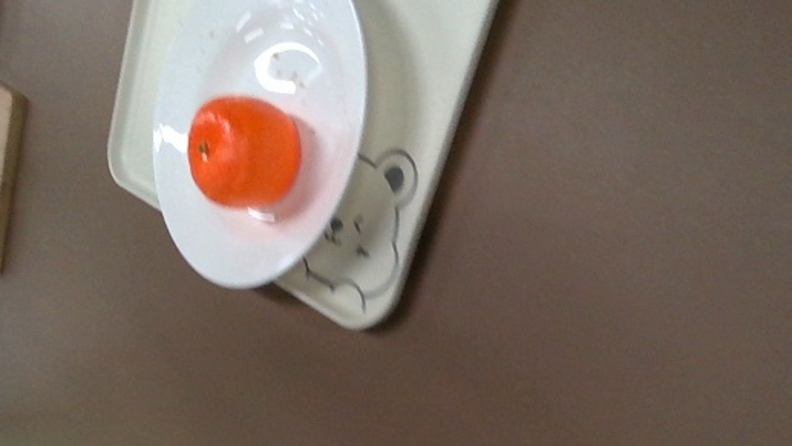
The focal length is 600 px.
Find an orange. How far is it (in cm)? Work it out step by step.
Location: (242, 141)
Edge pixels: (187, 151), (299, 151)
Size in pixels = 299 - 187 = 112 px
Real size: about 7.3 cm
Depth = focal length * real size / size in pixels = 600 * 7.3 / 112 = 39.1 cm
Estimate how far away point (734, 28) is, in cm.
24.8
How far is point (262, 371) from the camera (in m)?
0.445
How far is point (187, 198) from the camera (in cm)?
46.5
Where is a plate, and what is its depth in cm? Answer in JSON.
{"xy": [270, 31], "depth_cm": 41.4}
